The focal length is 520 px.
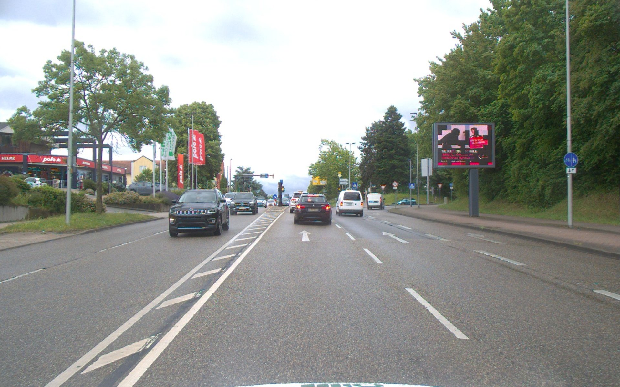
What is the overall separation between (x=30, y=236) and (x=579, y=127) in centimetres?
2560

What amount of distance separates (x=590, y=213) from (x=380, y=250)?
60.9 feet

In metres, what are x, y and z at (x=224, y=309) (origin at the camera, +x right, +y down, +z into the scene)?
(-1.19, 1.49, 6.81)

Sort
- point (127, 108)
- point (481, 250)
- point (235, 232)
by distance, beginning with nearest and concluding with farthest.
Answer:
point (481, 250) → point (235, 232) → point (127, 108)

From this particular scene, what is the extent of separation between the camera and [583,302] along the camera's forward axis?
7.65m

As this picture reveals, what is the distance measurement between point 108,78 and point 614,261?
73.3ft

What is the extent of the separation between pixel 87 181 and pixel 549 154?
175 feet

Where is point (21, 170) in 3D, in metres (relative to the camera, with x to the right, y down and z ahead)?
(-35.69, -2.32, 63.48)

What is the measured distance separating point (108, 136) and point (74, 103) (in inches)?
122

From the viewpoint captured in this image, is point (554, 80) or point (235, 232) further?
point (554, 80)

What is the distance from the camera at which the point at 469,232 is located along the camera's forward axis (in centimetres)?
2178

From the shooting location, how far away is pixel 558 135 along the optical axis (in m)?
33.0

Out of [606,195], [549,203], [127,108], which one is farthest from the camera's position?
[549,203]

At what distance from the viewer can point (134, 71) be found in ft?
84.8

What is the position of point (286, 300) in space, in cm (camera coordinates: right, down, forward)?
(-40, 150, 744)

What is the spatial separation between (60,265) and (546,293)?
10.1 meters

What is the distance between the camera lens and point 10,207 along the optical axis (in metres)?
29.6

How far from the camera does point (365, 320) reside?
6268mm

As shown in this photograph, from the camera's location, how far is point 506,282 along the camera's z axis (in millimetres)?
9416

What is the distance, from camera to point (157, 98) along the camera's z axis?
25.6 meters

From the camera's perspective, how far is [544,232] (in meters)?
19.8

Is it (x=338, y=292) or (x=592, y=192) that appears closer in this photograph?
(x=338, y=292)

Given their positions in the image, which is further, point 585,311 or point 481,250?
point 481,250
